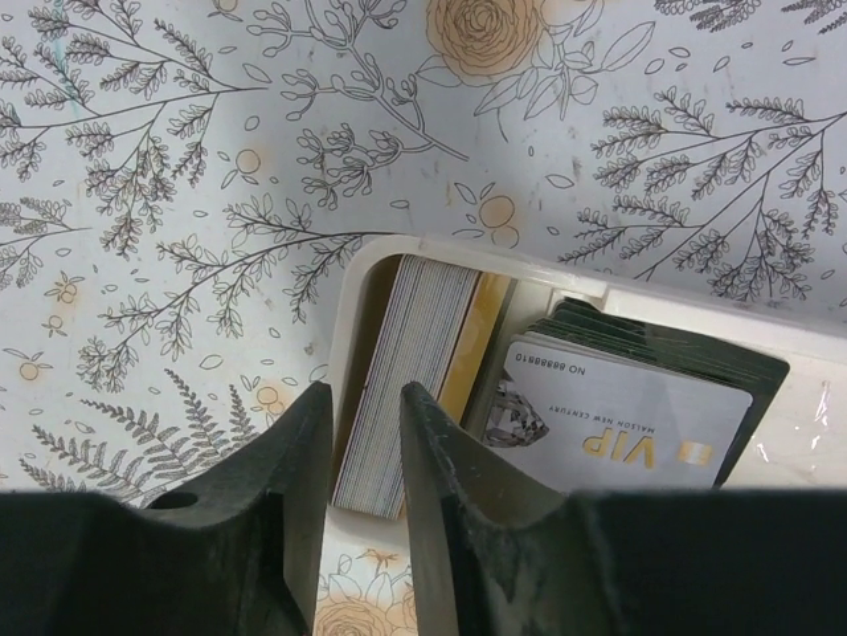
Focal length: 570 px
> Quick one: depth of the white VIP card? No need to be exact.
0.21 m
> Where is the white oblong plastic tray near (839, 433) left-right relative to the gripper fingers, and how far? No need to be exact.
right by 0.18 m
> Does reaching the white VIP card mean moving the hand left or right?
right
